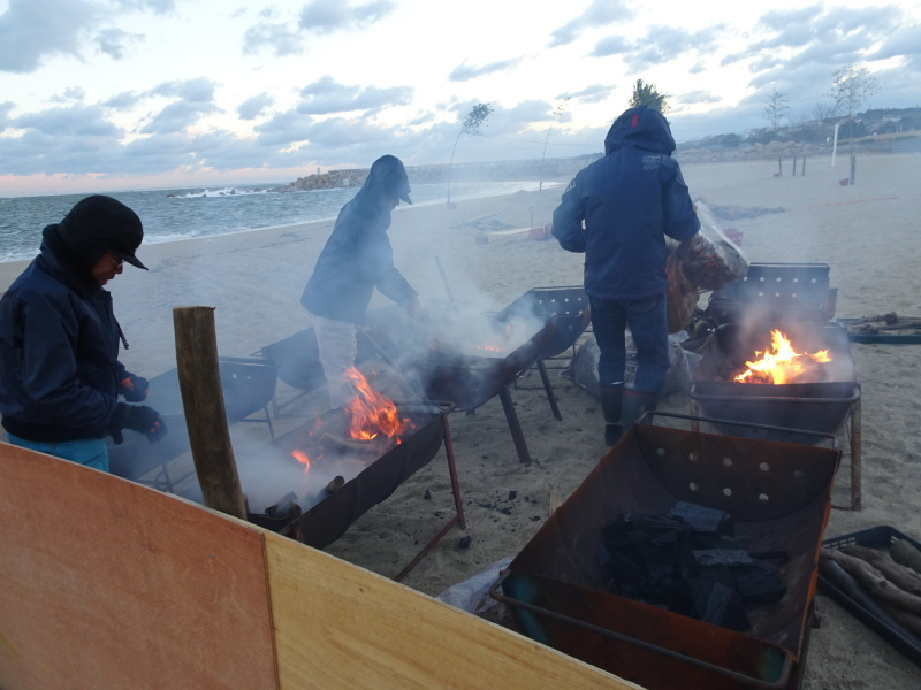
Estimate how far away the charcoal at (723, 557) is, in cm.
252.3
